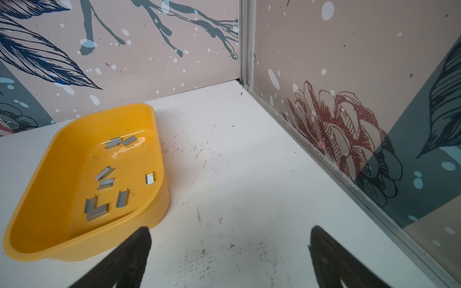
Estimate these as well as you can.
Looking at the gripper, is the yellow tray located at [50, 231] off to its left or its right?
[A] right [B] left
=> B
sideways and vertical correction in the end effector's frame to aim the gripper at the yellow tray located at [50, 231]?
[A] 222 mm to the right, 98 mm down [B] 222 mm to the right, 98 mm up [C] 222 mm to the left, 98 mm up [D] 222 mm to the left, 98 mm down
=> D
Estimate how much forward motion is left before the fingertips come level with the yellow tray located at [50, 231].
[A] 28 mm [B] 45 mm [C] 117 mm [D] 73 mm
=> D
